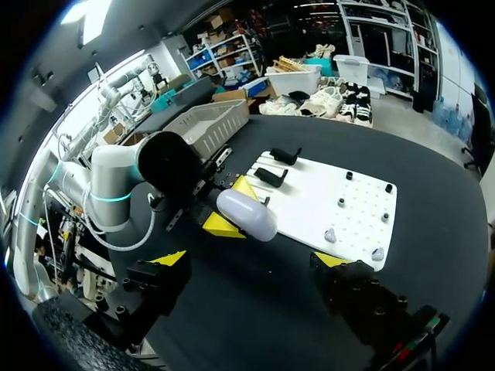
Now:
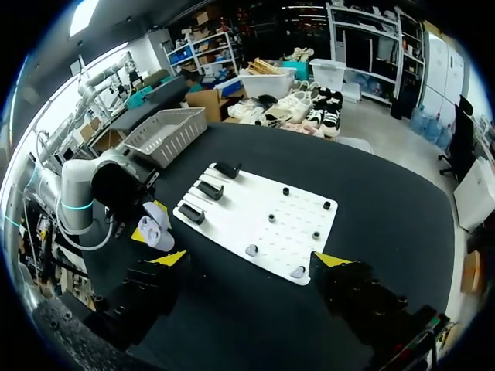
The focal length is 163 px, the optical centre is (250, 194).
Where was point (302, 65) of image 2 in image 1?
[326, 61]
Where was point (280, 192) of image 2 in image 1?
[343, 176]
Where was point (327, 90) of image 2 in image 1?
[354, 85]
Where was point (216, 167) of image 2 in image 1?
[271, 154]
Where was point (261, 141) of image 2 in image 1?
[310, 130]
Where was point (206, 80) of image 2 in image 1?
[229, 83]
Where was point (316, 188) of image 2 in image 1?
[374, 172]
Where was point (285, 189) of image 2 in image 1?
[349, 174]
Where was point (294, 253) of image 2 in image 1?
[367, 236]
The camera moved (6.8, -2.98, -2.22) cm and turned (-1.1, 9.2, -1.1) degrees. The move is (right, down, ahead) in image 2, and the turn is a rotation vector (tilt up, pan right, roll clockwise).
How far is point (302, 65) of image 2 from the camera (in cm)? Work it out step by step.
In image 1: (326, 61)
Lens distortion: too large to triangulate
Depth by eye ~ 100.8 cm
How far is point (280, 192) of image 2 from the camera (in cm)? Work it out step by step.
In image 1: (343, 176)
Lens distortion: too large to triangulate
Depth by eye ~ 30.4 cm
